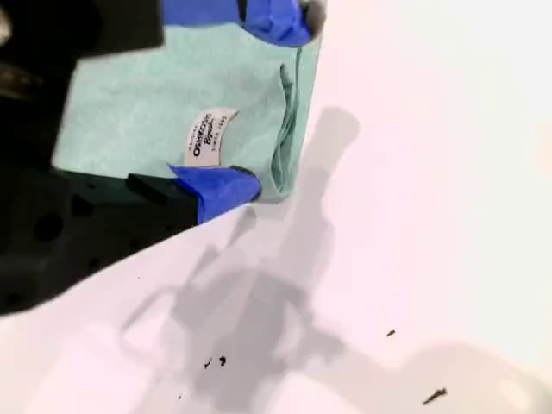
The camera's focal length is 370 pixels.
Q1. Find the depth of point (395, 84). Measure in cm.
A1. Around 13 centimetres.

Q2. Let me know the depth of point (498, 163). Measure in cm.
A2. About 11 centimetres.

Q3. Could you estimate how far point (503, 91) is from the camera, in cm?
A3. About 11 centimetres.

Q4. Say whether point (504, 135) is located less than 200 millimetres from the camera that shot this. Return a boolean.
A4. true

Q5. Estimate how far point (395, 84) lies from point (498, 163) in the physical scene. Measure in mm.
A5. Straight line: 44 millimetres.

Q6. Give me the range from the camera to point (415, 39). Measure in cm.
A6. Somewhere near 13 centimetres.

